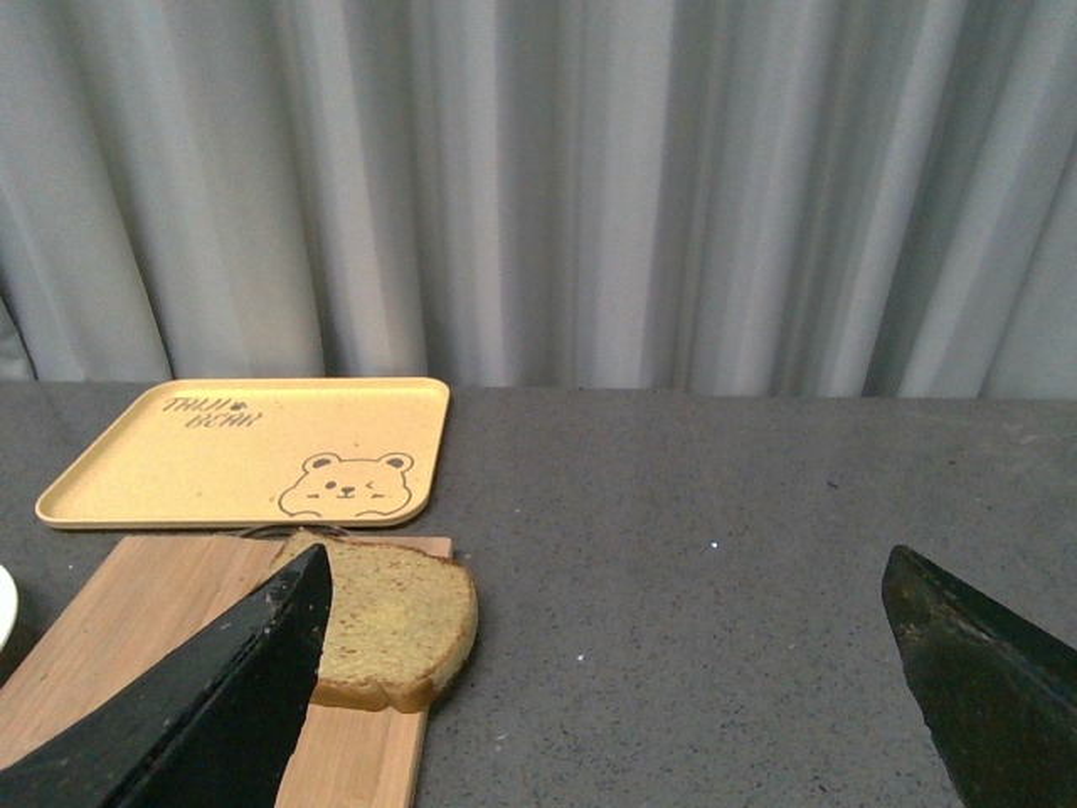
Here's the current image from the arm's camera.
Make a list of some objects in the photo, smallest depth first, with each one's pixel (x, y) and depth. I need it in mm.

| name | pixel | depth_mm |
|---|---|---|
| bread slice | [403, 621] | 396 |
| white plate | [7, 586] | 436 |
| wooden cutting board | [152, 593] | 440 |
| yellow tray | [339, 451] | 611 |
| gray curtain | [758, 197] | 625 |

